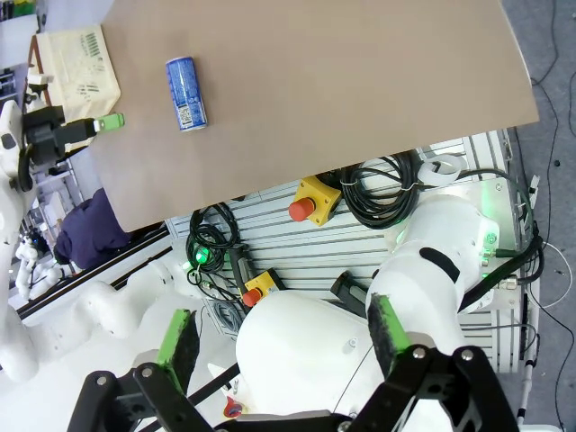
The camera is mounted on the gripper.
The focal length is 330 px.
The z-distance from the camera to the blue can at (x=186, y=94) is 52.9 cm.
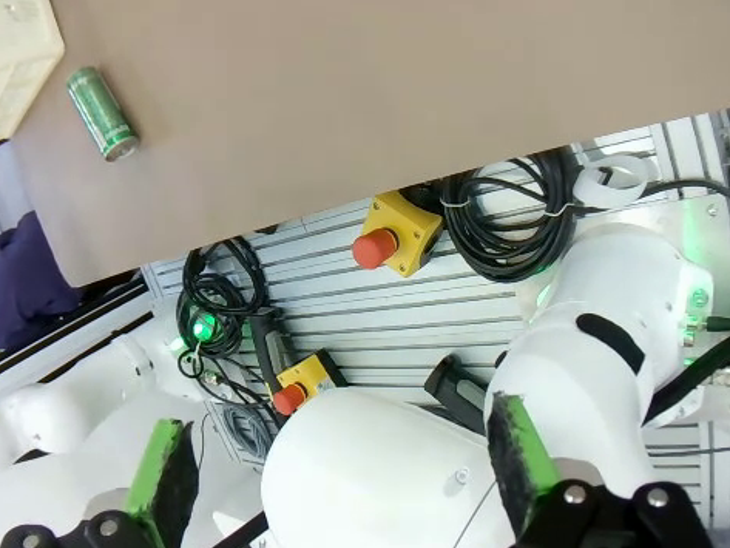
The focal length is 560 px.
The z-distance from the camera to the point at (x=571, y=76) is 35.7 cm.
